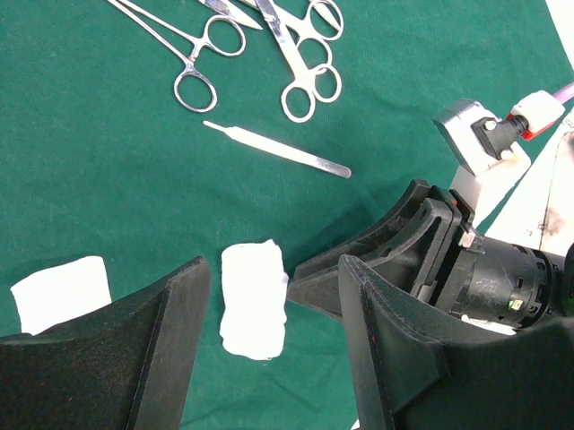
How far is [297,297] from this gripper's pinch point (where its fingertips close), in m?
0.111

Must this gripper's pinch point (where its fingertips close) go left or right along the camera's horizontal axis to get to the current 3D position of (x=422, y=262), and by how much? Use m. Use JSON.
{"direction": "right", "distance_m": 0.087}

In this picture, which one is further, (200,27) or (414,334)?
(200,27)

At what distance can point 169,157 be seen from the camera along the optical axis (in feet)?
0.752

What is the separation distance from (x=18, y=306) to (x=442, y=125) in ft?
0.885

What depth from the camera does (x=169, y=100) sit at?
0.224 metres

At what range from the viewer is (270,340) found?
0.925 feet

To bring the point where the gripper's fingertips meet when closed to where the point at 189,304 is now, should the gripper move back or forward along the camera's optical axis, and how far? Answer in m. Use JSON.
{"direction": "back", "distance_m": 0.033}

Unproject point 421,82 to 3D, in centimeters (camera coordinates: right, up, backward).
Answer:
(11.7, 12.1, -31.0)

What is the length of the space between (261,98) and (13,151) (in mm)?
153

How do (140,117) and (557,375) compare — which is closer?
(557,375)

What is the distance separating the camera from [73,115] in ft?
0.664

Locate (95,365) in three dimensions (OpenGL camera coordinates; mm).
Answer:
(-34, -26, -61)

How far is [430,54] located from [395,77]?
0.150 ft

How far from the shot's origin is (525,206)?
16.21 inches

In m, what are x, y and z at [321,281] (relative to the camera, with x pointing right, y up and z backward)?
(0.022, -0.043, -0.245)

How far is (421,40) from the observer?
301 mm

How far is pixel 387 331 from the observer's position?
79 mm

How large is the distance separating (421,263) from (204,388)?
184mm

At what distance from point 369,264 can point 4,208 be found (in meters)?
0.216

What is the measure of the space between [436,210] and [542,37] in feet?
1.031

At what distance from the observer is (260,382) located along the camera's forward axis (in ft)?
0.941

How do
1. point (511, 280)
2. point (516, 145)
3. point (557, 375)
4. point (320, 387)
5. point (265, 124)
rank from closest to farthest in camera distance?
1. point (557, 375)
2. point (516, 145)
3. point (511, 280)
4. point (265, 124)
5. point (320, 387)

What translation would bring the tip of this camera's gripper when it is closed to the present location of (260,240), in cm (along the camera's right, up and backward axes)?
(-1.5, 0.3, -11.8)

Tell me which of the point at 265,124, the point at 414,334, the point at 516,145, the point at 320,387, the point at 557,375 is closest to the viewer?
the point at 557,375

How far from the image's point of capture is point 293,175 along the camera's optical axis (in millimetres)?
271
